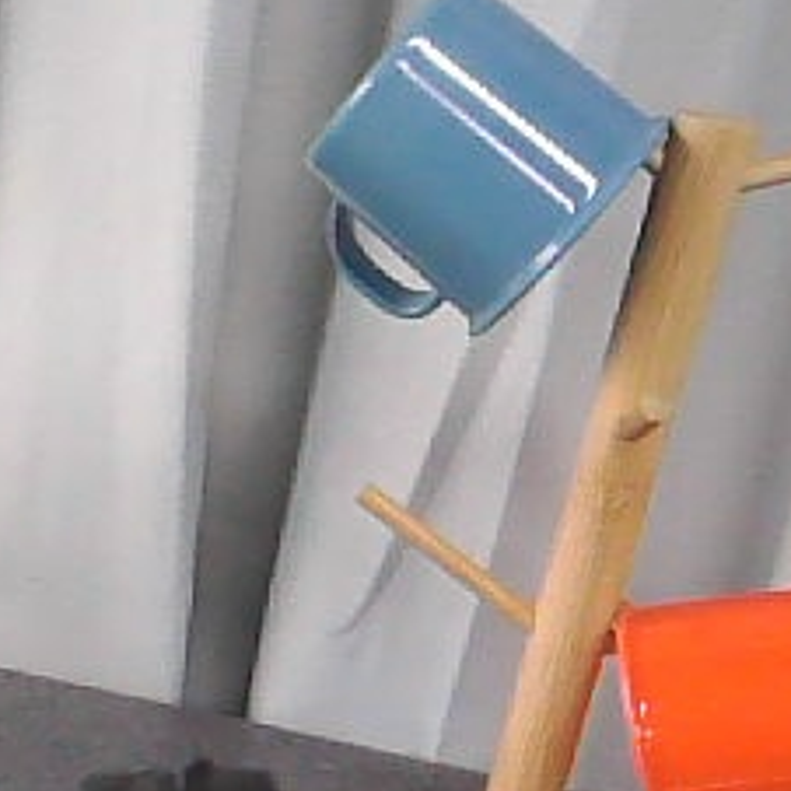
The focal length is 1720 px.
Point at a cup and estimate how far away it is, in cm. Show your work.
Location: (477, 152)
Edges: (357, 86), (564, 248)
Apparent size = sqrt((564 - 357)^2 + (248 - 86)^2) = 263 px
Real size ≈ 6.6 cm
Depth = focal length * real size / apparent size = 1720 * 6.6 / 263 = 43.2 cm
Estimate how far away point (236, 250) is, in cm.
64.4
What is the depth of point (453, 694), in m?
0.68
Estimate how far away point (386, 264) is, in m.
0.61
